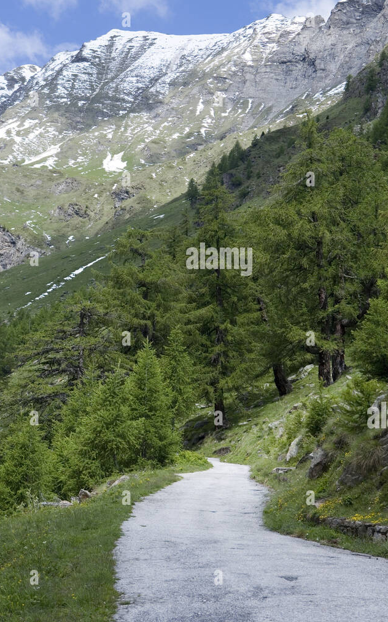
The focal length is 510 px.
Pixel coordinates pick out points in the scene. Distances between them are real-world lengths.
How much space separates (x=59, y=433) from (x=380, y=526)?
75.0ft

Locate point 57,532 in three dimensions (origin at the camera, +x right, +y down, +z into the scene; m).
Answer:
(-3.08, 5.02, 12.03)

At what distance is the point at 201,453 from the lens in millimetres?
37049

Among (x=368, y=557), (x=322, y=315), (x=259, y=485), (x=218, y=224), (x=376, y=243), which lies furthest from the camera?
(x=218, y=224)

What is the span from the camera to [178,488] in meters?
20.9

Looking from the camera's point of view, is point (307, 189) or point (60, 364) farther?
point (60, 364)

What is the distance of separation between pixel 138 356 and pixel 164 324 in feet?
43.1

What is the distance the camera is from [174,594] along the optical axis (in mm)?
7868

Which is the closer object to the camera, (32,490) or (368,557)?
(368,557)

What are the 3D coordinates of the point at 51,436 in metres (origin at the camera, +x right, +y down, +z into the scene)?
(-9.32, 8.25, 34.67)

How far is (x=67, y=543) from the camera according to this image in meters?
11.1

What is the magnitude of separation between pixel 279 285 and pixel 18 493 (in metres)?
17.5

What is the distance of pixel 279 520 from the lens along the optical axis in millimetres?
14247

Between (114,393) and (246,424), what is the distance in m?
13.0

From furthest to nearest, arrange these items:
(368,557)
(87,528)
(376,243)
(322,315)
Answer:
(376,243)
(322,315)
(87,528)
(368,557)

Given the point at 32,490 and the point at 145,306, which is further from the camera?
the point at 145,306

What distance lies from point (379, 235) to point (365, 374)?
64.1 feet

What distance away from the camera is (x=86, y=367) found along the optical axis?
123 ft

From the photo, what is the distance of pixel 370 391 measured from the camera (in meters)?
14.5

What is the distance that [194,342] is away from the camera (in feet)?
135

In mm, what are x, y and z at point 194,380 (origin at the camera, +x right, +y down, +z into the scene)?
(50, 5101, 37878)

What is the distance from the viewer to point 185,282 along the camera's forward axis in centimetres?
4281

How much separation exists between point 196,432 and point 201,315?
9.90 metres
